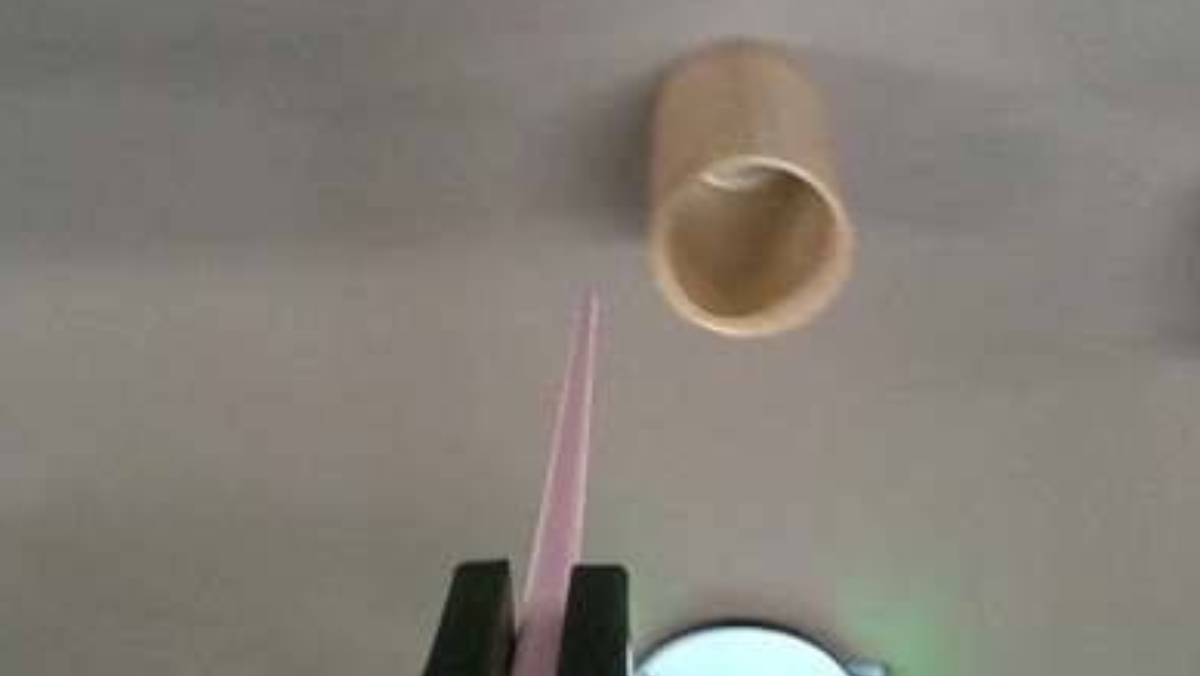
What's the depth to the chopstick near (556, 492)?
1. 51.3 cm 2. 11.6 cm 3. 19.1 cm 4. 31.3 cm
3
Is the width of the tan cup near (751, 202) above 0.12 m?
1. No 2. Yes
1
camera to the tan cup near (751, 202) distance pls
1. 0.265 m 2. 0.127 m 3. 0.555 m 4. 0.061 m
3
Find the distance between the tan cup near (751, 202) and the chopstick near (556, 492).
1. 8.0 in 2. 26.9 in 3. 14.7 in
3
